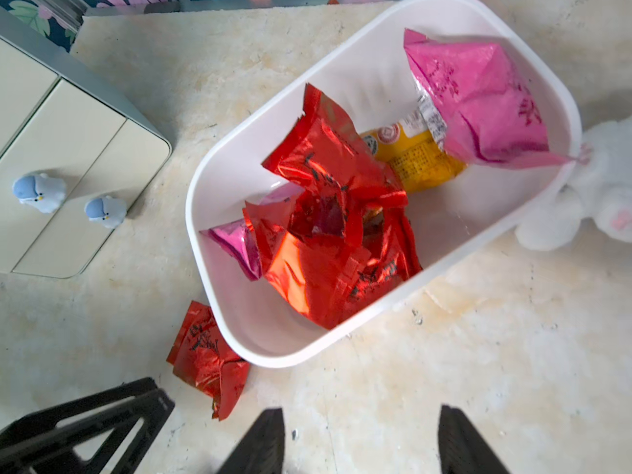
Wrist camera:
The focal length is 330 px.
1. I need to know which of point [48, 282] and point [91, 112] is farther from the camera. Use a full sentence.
Of the pair point [48, 282] and point [91, 112], the one farther out is point [48, 282].
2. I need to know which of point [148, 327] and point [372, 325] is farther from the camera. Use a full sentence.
Of the pair point [148, 327] and point [372, 325], the one farther out is point [148, 327].
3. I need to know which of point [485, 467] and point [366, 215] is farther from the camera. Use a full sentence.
Of the pair point [485, 467] and point [366, 215], the one farther out is point [366, 215].
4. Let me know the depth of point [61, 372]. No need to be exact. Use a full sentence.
In camera coordinates, point [61, 372] has a depth of 356 mm.
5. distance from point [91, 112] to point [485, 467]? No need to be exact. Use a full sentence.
As the crow flies, point [91, 112] to point [485, 467] is 352 mm.
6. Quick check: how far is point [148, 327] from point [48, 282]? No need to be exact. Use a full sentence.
Taking depth into account, point [148, 327] and point [48, 282] are 161 mm apart.
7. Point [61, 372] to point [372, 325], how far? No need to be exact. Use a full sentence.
A straight line from point [61, 372] to point [372, 325] would be 325 mm long.
